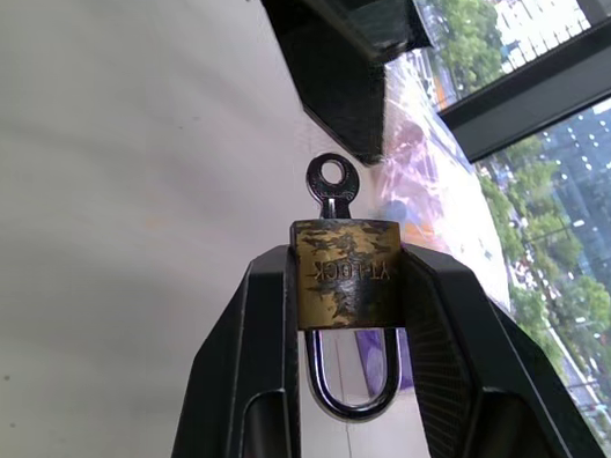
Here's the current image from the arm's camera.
Who's closer to the camera, the brass padlock near x=347, y=276 or pixel x=459, y=363?
The nearer one is pixel x=459, y=363.
Along the viewing direction, how far away is pixel x=411, y=258?
That's 9.6 centimetres.
How far is the brass padlock near x=347, y=276 located from pixel x=442, y=263?
1.9 centimetres
Quick one: depth of pixel x=426, y=273?
Roughly 8.5 centimetres from the viewpoint.
How far do you reckon pixel x=416, y=293 is from pixel x=459, y=363?
Looks like 2.5 centimetres.
Now find how far pixel x=426, y=273 is from pixel x=411, y=258.
Best guess: 1.2 centimetres.
